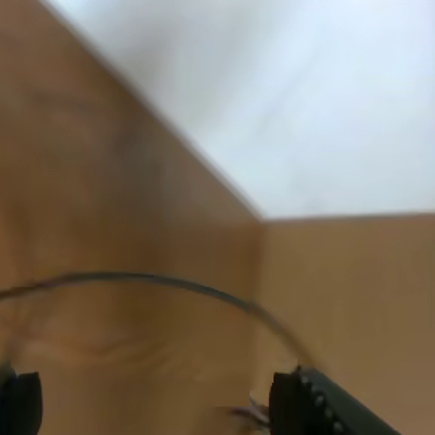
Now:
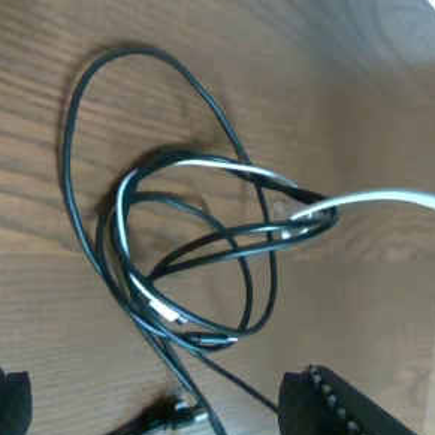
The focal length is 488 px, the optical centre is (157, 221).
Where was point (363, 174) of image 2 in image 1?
[174, 303]
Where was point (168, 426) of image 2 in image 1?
out of view
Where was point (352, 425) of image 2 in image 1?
on the gripper
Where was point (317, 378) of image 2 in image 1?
on the gripper
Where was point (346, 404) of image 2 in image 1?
on the gripper
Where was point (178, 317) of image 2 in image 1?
out of view
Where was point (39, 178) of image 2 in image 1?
out of view
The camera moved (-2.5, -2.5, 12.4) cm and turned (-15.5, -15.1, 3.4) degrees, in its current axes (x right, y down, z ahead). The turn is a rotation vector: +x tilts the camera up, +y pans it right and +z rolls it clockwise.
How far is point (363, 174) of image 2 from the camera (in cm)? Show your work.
Same point in image 1: (174, 303)
Lens distortion: small
Corrected for the turn = (174, 303) rotated by (15.5, 15.1, -3.4) degrees = (308, 165)
Shift in x = 308 - 363 = -55 px
Pixels from centre = 308 - 157 = 151 px
Depth = (focal length · move right - pixels from centre · move ahead) / shift = (488 · (-2.5) - 151 · 12.4) / (-55) = (-1220 - 1872.4) / (-55) = -3092.4 / (-55) = 56.2 cm
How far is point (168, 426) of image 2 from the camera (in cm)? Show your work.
Same point in image 1: out of view, so can't triangulate
Depth by eye ≈ 35.2 cm
